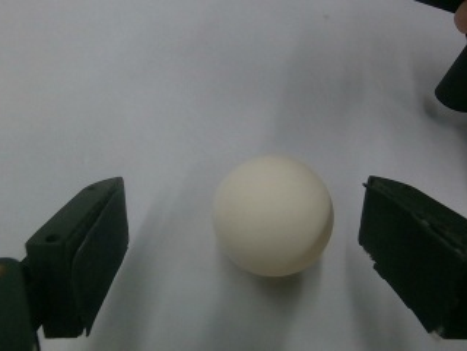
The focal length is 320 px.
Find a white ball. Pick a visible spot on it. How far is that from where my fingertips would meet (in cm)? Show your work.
Where the fingertips would meet: at (238, 196), depth ≈ 11.4 cm
White ball: at (272, 202), depth ≈ 9.2 cm
Forward = object depth - fingertip depth = 9.2 - 11.4 = -2.2 cm
Right of the fingertips ≈ 0.8 cm
Down from the fingertips ≈ 0.0 cm
Distance = sqrt(forward^2 + right^2 + down^2) = sqrt((-2.2)^2 + 0.8^2 + 0.0^2) = 2.3 cm
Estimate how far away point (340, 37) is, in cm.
22.9
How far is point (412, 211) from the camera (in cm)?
7.4
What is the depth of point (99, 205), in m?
0.078
